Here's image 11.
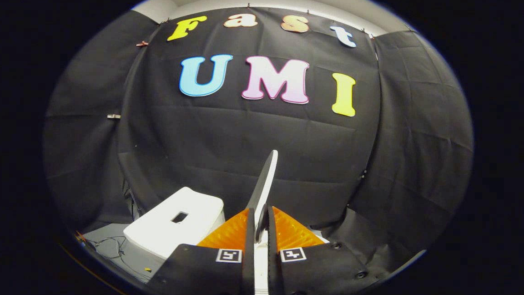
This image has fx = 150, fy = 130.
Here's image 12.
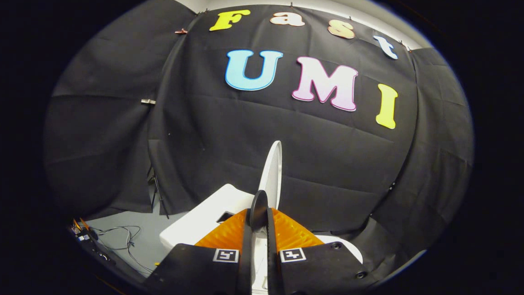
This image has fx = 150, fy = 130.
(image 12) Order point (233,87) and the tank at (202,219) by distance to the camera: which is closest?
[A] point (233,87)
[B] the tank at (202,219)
B
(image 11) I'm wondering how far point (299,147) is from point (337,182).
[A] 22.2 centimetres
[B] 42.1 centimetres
B
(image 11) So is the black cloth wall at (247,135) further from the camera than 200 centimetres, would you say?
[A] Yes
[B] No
B
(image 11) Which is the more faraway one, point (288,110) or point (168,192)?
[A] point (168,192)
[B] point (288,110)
A
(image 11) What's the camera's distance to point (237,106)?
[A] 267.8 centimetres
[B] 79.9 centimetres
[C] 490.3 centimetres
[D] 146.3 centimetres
B
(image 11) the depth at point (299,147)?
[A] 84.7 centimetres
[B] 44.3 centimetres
A
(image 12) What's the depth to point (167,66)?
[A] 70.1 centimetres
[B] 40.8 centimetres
A
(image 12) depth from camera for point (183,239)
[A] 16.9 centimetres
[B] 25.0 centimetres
B
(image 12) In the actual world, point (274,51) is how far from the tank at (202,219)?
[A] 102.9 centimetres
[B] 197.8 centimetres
A
